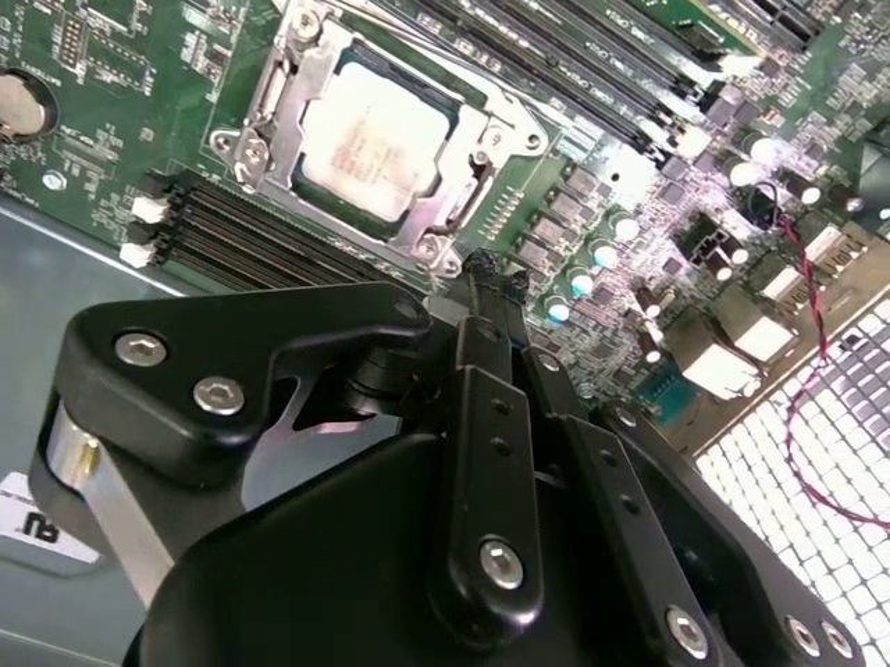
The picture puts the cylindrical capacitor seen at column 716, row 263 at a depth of twenty centimetres.
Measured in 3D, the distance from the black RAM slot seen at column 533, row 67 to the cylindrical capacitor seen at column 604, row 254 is seven centimetres.
